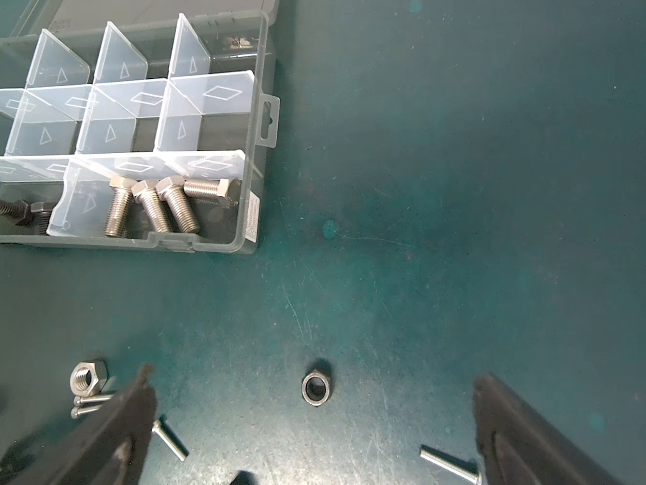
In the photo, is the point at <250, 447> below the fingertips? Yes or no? yes
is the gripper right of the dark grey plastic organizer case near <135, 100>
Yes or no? yes
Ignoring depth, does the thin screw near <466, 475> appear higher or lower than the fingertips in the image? lower
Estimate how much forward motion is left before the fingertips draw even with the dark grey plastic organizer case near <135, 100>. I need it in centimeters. 25.4 cm
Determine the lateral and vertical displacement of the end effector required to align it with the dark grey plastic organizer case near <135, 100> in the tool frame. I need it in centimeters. 16.2 cm left, 3.5 cm up
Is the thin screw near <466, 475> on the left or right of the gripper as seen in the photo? right
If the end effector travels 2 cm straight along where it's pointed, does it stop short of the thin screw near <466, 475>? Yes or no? yes
